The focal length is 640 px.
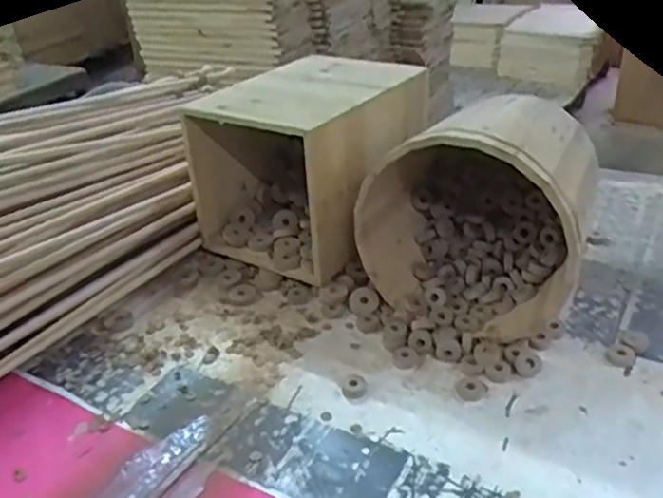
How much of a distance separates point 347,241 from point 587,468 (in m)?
0.368

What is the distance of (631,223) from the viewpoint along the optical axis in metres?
0.856

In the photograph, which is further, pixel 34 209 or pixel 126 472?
pixel 34 209

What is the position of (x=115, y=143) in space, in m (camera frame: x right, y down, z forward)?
(-0.297, -0.144, 0.885)

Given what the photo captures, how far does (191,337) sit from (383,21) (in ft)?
3.883

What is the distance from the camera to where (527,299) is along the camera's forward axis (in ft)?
2.262

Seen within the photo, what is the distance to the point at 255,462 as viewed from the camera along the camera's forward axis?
1.896 ft

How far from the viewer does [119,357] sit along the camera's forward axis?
0.713 metres

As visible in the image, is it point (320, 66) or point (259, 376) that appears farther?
point (320, 66)

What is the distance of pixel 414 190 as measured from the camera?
785 millimetres

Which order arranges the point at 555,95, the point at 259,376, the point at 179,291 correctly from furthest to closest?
the point at 555,95 → the point at 179,291 → the point at 259,376

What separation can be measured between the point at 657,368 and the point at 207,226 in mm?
550

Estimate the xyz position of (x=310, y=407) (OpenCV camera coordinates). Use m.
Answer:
(-0.021, 0.155, 0.630)

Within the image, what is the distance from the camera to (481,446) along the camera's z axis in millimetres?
572

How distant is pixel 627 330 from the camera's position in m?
0.681

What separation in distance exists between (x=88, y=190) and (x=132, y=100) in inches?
8.25

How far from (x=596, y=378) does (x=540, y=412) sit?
0.075 m

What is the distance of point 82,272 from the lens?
747mm

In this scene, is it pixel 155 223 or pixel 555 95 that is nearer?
pixel 155 223

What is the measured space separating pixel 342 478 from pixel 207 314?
0.966ft

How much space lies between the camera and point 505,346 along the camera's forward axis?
2.166ft

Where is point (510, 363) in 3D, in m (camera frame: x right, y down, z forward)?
(0.179, 0.114, 0.643)

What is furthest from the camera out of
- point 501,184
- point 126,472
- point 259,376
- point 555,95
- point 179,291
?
point 555,95
